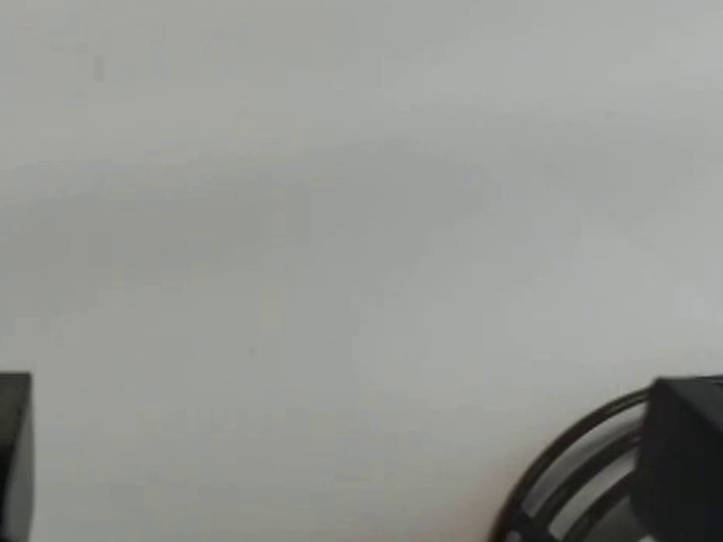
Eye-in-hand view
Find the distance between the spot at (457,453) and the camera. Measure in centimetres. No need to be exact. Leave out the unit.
44
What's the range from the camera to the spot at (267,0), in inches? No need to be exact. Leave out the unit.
14
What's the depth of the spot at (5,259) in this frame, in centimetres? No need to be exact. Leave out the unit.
37
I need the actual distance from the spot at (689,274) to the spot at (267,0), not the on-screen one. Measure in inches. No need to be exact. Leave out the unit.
7
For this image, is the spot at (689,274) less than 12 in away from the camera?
No.
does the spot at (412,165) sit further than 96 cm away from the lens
No.
